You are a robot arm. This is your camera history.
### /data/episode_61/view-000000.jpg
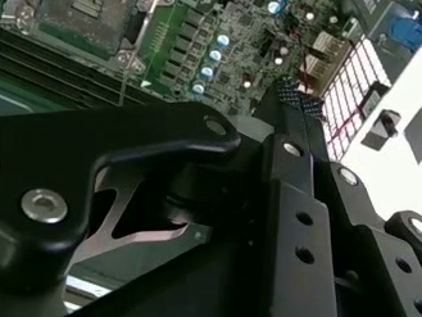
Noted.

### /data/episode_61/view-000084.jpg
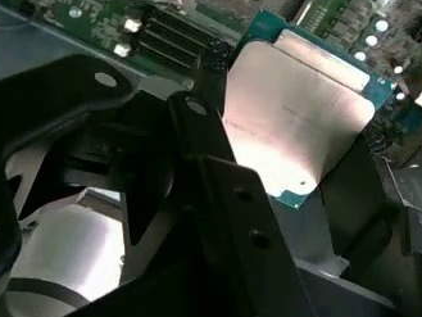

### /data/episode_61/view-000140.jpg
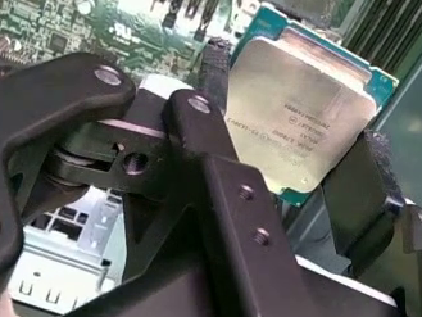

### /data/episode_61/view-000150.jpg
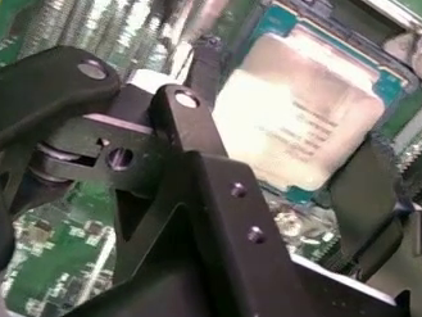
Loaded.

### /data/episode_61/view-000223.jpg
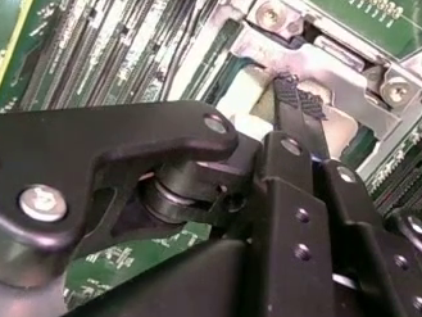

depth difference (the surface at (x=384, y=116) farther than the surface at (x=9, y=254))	8.8 centimeters.
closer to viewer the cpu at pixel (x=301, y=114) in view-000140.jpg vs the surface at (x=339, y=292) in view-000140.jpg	The surface at (x=339, y=292) in view-000140.jpg.
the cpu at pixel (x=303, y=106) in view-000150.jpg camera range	14.3 centimeters.
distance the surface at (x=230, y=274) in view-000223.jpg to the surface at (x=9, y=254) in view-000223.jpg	3.3 centimeters.
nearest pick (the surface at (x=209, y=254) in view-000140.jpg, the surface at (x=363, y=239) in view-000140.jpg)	The surface at (x=209, y=254) in view-000140.jpg.
